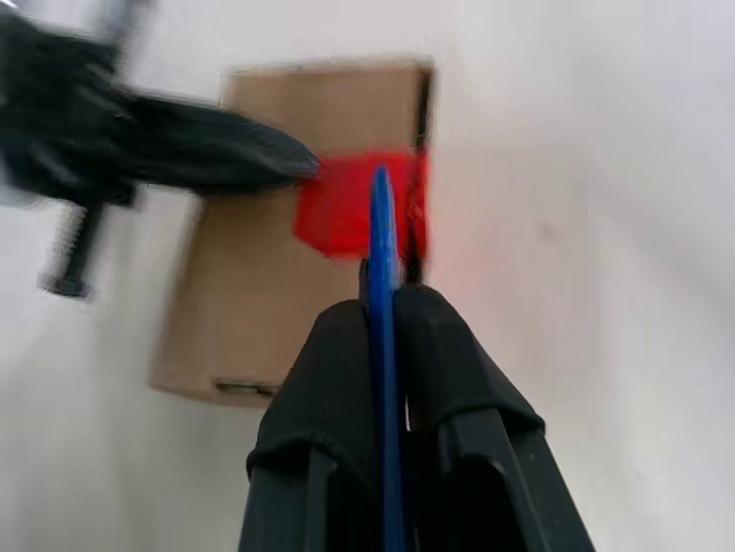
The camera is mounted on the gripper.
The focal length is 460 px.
Q1. How far away from the viewer does the point at [254, 186] sit?
A1. 16.0 cm

Q2. So how far away from us is the point at [272, 184] in this picture?
A2. 16.0 cm

Q3. Work out how far the point at [252, 162] is from the camera's viewpoint.
A3. 15.2 cm

